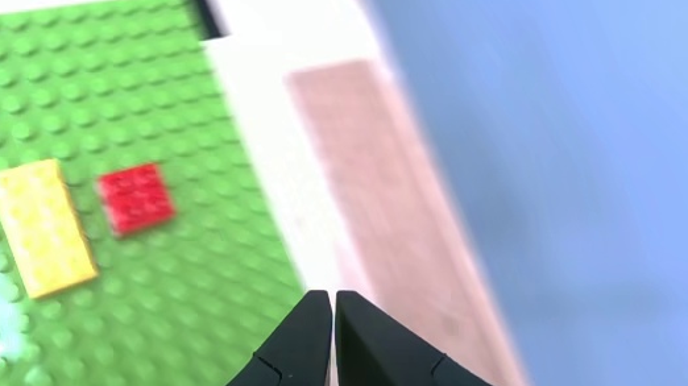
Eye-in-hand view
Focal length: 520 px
Length of the yellow brick at pixel 46,239?
about 0.066 m
Which one is closer to the lens, the baseplate at pixel 95,87 or the yellow brick at pixel 46,239, in this image?
the yellow brick
